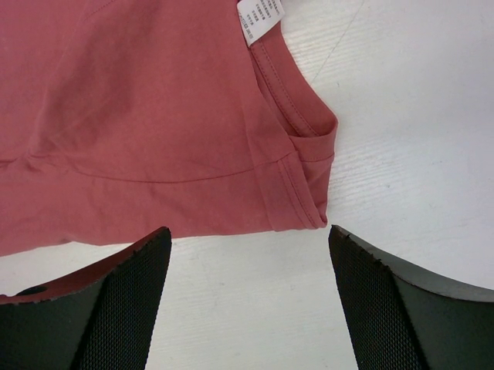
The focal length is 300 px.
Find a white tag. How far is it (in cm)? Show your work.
Pixel: (259, 15)
Edge pixels: (241, 24), (284, 13)
Span in the image = sqrt((284 - 241)**2 + (24 - 13)**2) = 44 px
Physical span ~ 3.0 cm
Distance from the camera = focal length * physical span / span in the image = 300 * 3.0 / 44 = 20.5 cm
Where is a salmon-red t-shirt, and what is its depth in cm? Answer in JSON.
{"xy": [144, 119], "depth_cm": 24.0}
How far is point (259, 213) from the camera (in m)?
0.24
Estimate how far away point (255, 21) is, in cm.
19.8
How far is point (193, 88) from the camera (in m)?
0.23
